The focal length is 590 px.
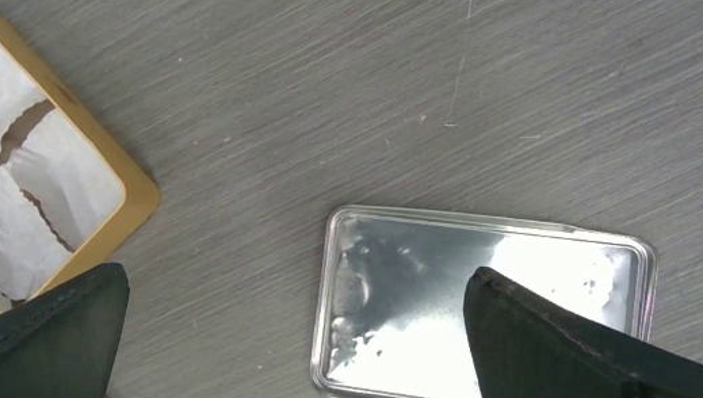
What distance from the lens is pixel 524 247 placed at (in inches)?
14.41

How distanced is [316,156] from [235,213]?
65mm

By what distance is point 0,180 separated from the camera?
0.378m

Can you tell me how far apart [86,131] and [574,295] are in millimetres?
310

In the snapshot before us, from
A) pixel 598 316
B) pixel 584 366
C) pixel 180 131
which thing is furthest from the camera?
pixel 180 131

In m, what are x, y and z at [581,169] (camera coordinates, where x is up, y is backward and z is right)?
(0.017, -0.366, 0.138)

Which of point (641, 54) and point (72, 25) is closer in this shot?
point (641, 54)

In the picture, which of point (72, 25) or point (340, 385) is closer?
point (340, 385)

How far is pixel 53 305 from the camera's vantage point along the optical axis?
0.108m

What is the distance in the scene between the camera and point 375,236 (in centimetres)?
37.3

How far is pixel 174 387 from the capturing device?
0.379 metres

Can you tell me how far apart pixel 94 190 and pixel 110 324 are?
27.6 centimetres

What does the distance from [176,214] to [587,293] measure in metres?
0.263

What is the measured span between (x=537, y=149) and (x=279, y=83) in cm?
16.7

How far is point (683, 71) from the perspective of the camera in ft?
1.195

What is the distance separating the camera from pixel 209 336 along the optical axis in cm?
37.9

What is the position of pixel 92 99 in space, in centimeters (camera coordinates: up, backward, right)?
(6.9, -39.2, -17.9)

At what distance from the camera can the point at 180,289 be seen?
38.2cm

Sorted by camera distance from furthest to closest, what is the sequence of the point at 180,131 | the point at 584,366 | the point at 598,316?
the point at 180,131 > the point at 598,316 > the point at 584,366

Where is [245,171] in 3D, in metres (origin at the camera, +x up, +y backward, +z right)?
(0.018, -0.382, -0.070)

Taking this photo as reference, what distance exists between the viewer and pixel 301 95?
381 mm

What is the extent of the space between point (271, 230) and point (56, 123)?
0.540ft

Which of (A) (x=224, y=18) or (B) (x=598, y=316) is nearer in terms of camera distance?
(B) (x=598, y=316)
